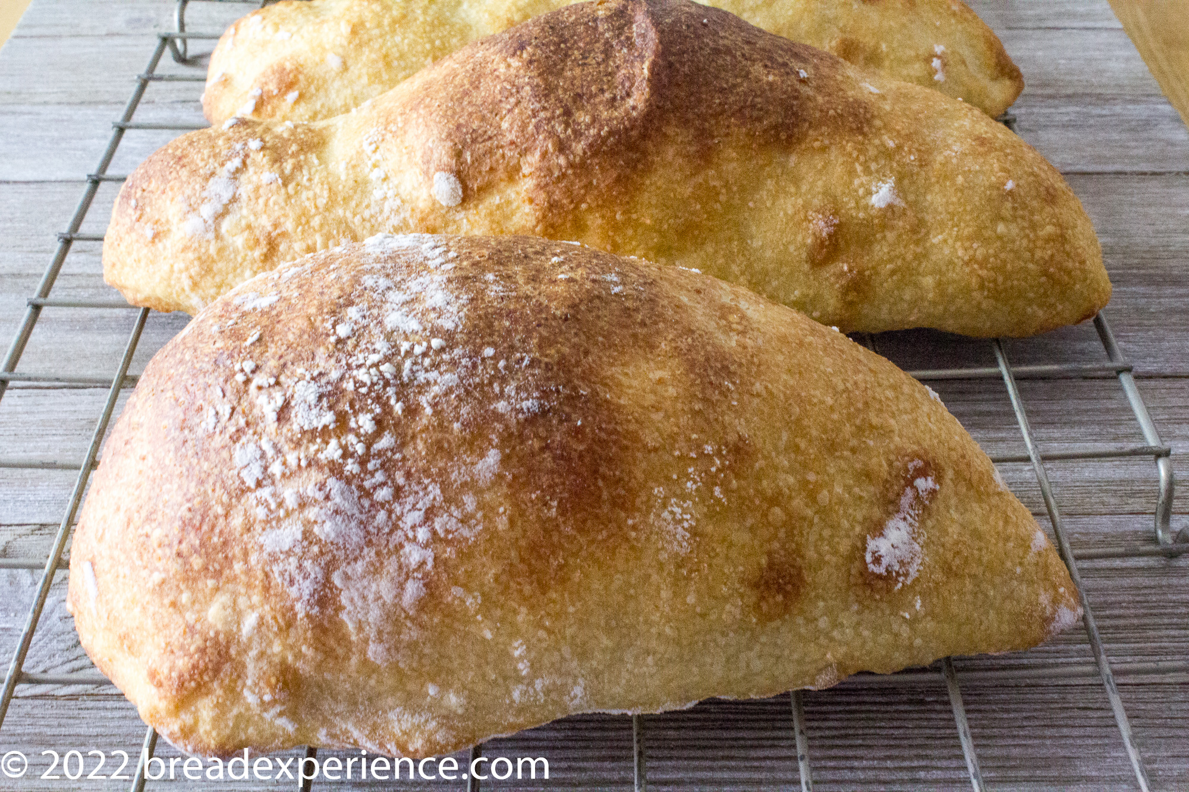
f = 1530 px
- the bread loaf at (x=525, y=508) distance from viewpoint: 347 mm.
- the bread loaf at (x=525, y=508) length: 215 mm.
